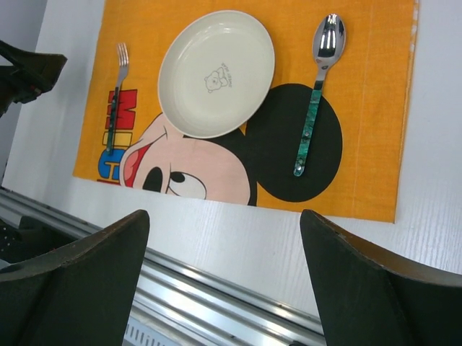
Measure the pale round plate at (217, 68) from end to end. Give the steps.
Actual size ≈ 19.7 cm
Endpoints: (169, 120), (263, 27)
Size in pixels = √((263 − 169)² + (120 − 27)²) = 132 px
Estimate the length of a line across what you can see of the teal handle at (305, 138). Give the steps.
Actual size ≈ 11.8 cm
Endpoints: (297, 176), (317, 89)
Size in pixels = √((317 − 297)² + (176 − 89)²) = 89 px
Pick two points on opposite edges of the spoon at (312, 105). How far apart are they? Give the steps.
Actual size ≈ 20.9 cm
Endpoints: (295, 175), (336, 14)
Size in pixels = √((336 − 295)² + (175 − 14)²) = 166 px
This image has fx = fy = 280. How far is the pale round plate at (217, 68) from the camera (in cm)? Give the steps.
Distance from the camera = focal length × actual size ÷ size in pixels = 280 × 19.7 ÷ 132 = 41.8 cm
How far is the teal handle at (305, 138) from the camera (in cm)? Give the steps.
Distance from the camera = focal length × actual size ÷ size in pixels = 280 × 11.8 ÷ 89 = 37.1 cm
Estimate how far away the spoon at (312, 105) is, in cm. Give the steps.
Distance from the camera = focal length × actual size ÷ size in pixels = 280 × 20.9 ÷ 166 = 35.3 cm
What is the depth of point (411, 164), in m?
0.321
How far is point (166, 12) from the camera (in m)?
0.511
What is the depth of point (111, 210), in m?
0.512
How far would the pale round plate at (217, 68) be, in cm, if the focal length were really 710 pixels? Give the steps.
Distance from the camera = focal length × actual size ÷ size in pixels = 710 × 19.7 ÷ 132 = 106.0 cm
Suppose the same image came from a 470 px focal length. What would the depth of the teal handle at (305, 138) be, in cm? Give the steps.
Distance from the camera = focal length × actual size ÷ size in pixels = 470 × 11.8 ÷ 89 = 62.3 cm
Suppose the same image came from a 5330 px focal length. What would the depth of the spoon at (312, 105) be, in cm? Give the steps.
Distance from the camera = focal length × actual size ÷ size in pixels = 5330 × 20.9 ÷ 166 = 671.1 cm
